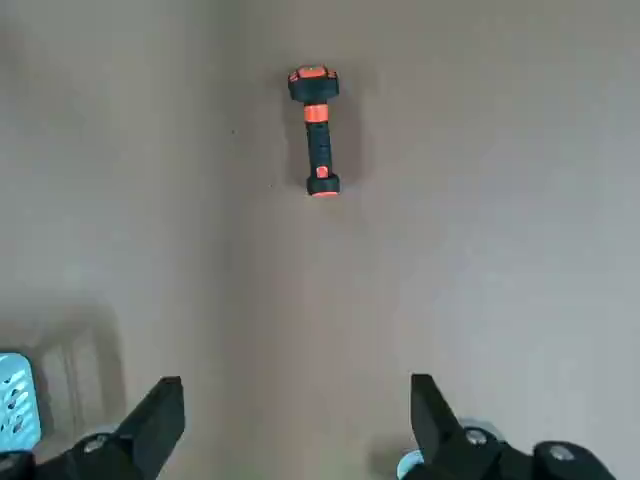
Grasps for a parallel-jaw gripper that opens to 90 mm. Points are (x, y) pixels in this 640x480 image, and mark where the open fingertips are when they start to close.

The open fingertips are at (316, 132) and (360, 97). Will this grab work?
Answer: No

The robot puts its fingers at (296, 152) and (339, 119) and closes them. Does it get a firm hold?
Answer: Yes

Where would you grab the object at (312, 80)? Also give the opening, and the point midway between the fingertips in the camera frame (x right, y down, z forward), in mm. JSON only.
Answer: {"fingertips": [[299, 136], [336, 132]], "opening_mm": 53, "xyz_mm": [-5, -156, 560]}

